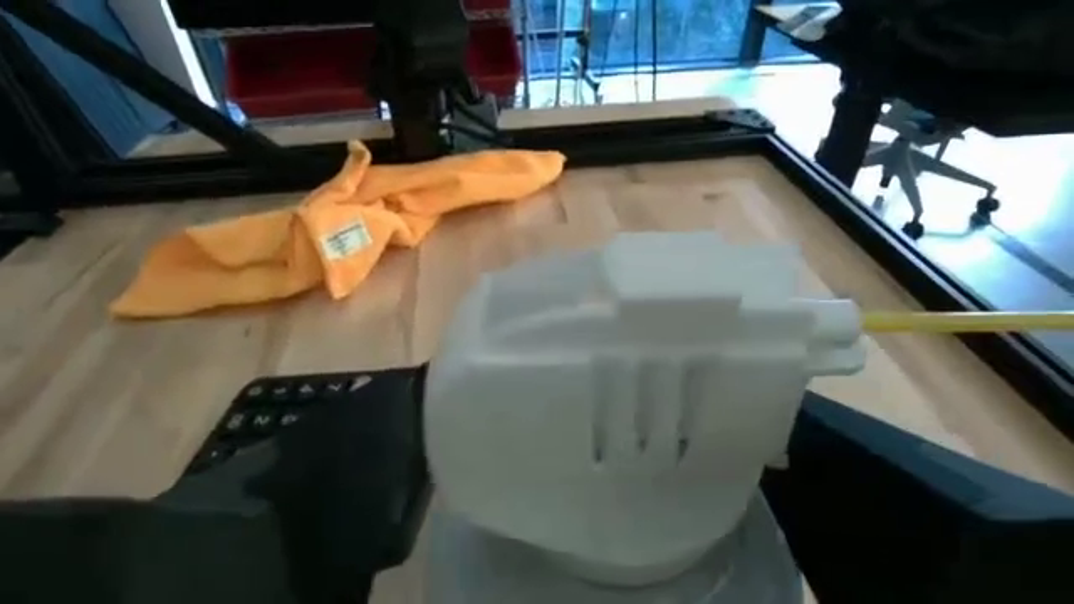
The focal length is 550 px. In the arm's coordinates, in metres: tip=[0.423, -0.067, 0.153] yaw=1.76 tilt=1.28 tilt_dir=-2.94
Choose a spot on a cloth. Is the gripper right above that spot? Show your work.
Cloth: at (252, 259)
Going straight down, the gripper lands: below the picture
Gap right in the picture ≈ -0.241 m
Gap up in the picture ≈ 0.283 m
Picture right, in the arm's axes = (cos(yaw), sin(yaw)) = (cos(1.76), sin(1.76)) = (-0.188, 0.982)
Picture up, in the arm's axes = (-sin(yaw), cos(yaw)) = (-0.982, -0.188)
Move = gap right × picture right + gap up × picture up = -0.241 × (-0.188, 0.982) + 0.283 × (-0.982, -0.188) = (-0.233, -0.290) m
Goal = tip + move = (0.423, -0.067) + (-0.233, -0.290) = (0.190, -0.357) m
Length of the move = √((-0.233)² + (-0.290)²) = 0.372 m
Lined up (within 0.02 m)? 0.372 ≥ 0.02, so no
